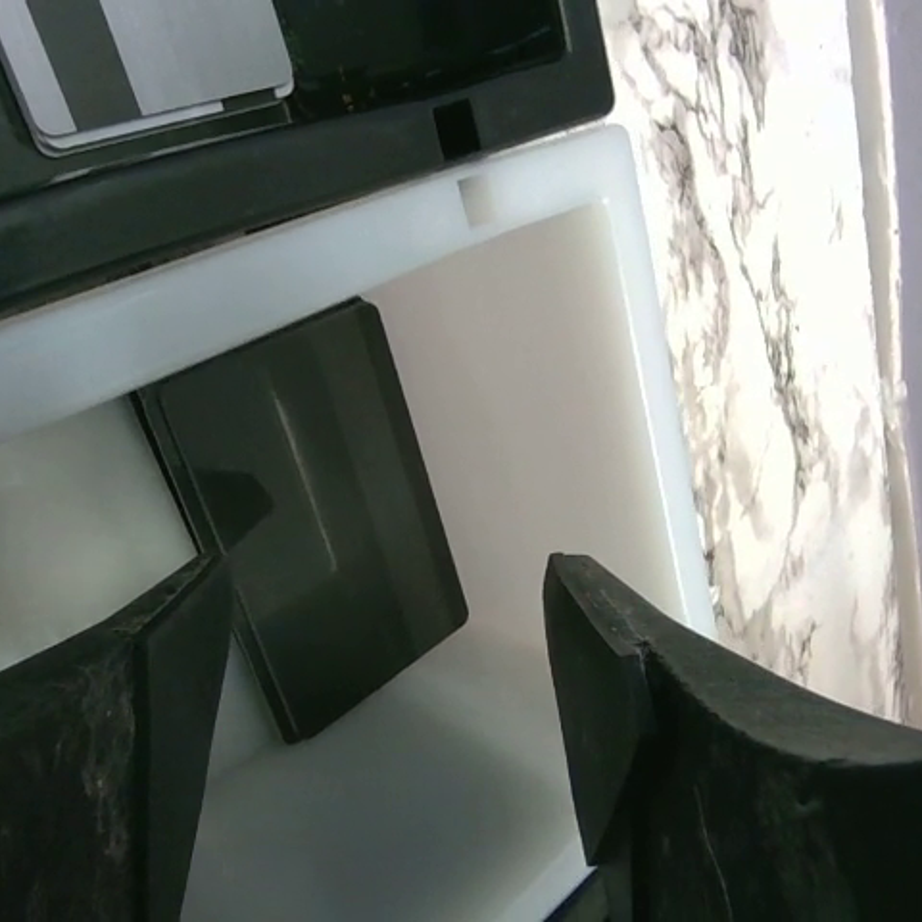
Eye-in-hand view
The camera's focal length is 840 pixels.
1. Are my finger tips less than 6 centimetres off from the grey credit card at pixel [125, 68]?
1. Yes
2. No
2
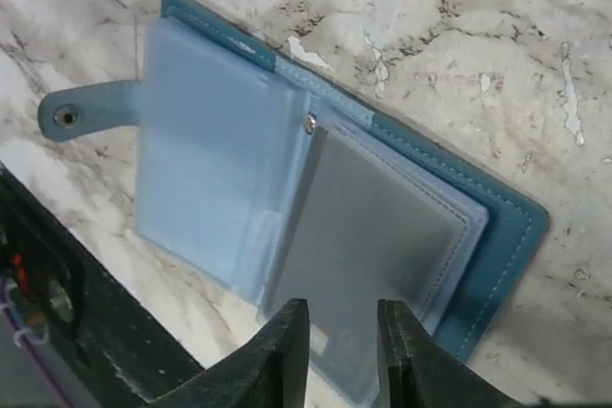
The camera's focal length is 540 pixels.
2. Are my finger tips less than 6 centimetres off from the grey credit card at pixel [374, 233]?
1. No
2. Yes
2
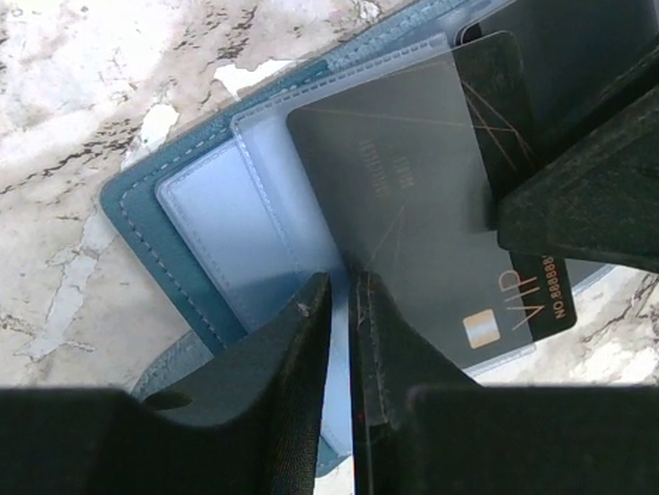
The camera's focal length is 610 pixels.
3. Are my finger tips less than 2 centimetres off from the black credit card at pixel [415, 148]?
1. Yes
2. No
2
